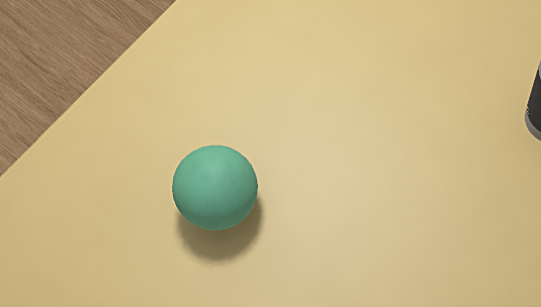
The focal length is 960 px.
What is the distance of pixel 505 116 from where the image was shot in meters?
0.781

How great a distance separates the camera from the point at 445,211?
0.755m

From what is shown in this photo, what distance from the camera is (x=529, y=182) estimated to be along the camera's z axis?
2.479ft

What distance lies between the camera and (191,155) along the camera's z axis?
2.415 ft

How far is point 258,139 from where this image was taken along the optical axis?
0.799 metres

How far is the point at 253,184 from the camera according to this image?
737 millimetres

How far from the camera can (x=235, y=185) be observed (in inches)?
28.42

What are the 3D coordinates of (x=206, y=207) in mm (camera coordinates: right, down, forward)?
(-48, 41, 721)

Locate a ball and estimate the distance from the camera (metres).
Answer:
[215, 187], 0.717 metres

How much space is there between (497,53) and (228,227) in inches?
10.74

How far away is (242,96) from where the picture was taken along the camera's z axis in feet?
2.679

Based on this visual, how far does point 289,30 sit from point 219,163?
171 mm

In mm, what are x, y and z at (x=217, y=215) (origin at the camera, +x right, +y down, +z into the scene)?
(-40, 47, 724)
